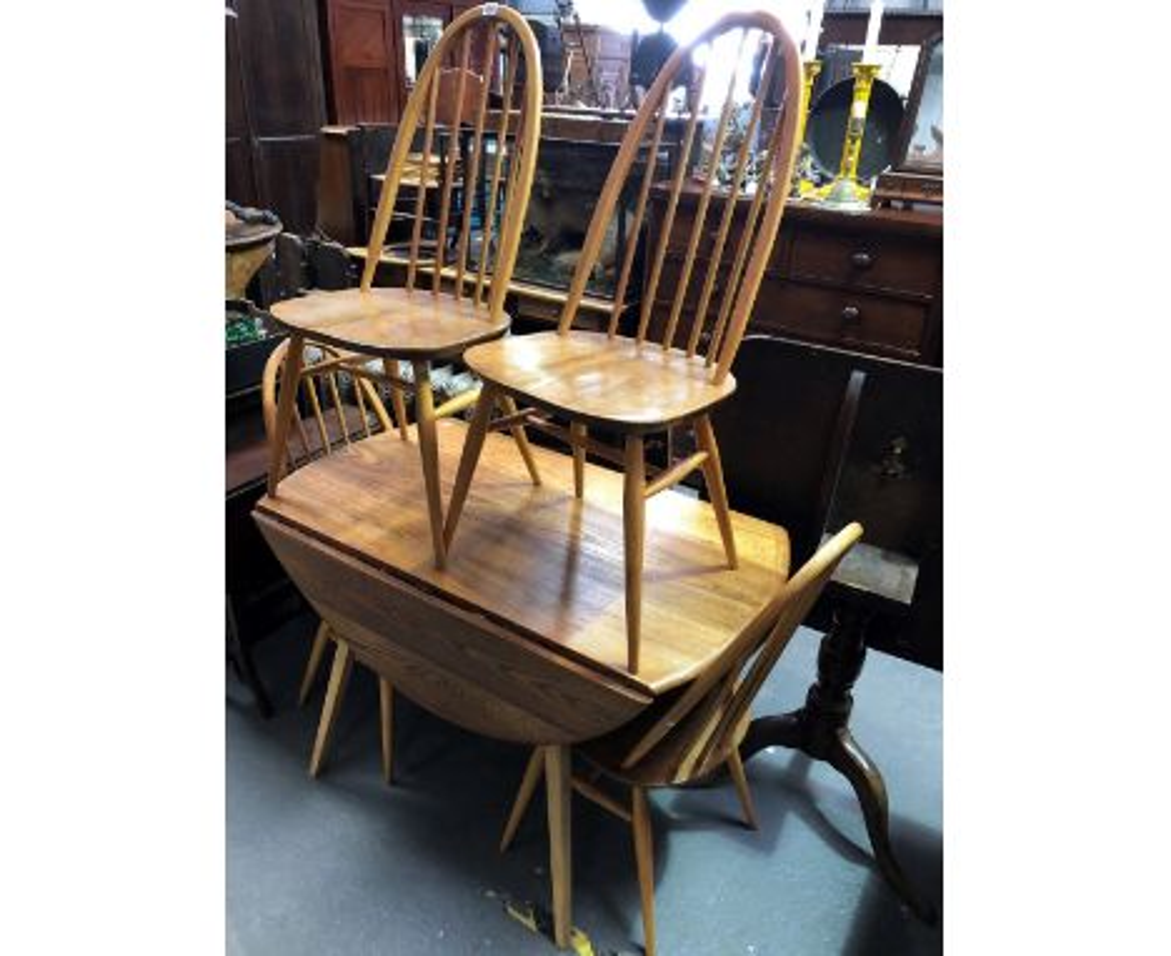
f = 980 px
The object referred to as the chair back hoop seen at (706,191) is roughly fifty-two centimetres long.
